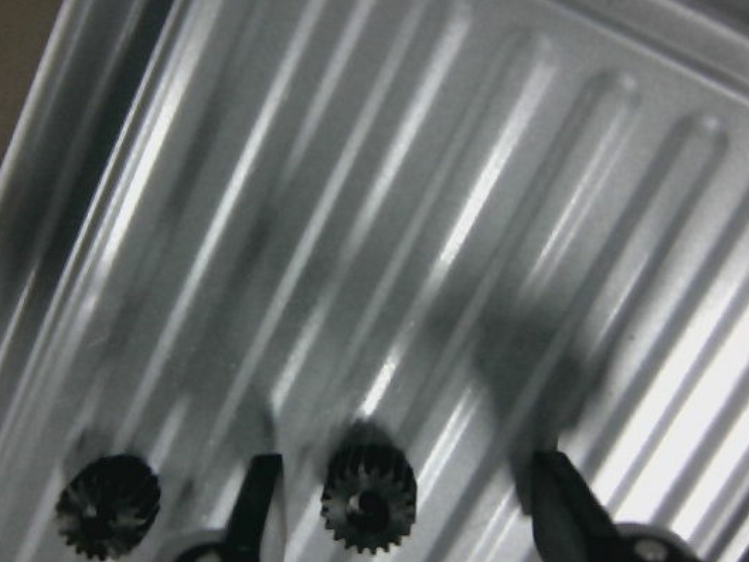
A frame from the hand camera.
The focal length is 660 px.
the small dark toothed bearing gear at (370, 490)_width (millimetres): 21
